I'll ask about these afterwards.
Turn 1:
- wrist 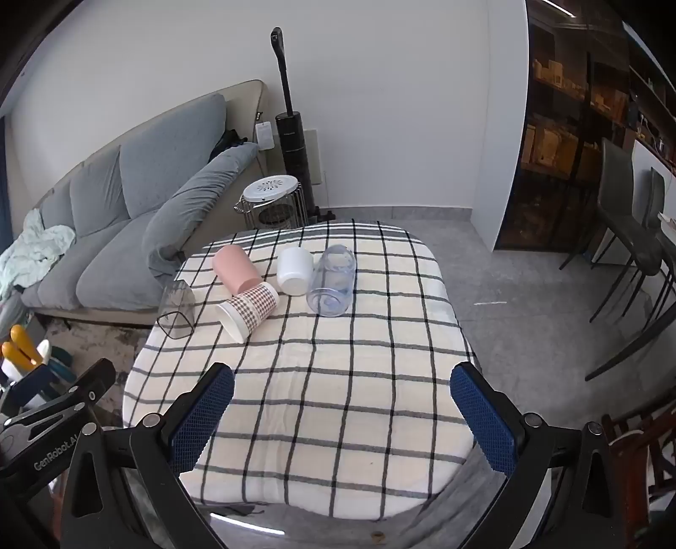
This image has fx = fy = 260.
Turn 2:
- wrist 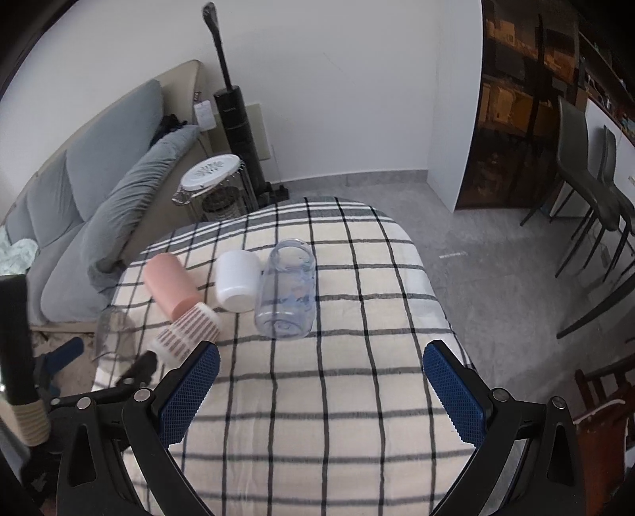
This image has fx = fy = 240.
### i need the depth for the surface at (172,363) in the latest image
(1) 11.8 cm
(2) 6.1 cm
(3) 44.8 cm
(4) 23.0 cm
(4)

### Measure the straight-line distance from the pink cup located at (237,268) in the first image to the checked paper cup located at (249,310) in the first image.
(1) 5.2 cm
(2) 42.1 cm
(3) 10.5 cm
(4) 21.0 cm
(3)

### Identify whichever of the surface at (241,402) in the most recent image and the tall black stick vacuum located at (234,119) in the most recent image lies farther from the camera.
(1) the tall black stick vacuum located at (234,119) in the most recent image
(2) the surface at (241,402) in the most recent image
(1)

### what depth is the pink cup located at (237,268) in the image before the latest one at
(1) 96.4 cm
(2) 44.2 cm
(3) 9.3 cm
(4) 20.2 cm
(2)

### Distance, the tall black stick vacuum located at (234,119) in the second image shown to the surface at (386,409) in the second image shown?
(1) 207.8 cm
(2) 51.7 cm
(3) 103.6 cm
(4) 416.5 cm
(3)

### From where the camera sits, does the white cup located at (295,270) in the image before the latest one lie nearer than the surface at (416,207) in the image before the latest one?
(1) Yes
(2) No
(1)

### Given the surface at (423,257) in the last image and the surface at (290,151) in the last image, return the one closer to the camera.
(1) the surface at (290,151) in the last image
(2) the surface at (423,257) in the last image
(2)

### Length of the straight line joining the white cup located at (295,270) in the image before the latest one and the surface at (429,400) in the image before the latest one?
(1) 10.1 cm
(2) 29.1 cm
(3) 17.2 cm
(2)

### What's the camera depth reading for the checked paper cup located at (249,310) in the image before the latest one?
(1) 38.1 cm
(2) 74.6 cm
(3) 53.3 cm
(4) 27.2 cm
(1)

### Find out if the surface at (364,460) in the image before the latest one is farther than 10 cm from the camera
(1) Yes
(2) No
(1)

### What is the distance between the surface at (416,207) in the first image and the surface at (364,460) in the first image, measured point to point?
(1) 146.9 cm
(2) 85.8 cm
(1)

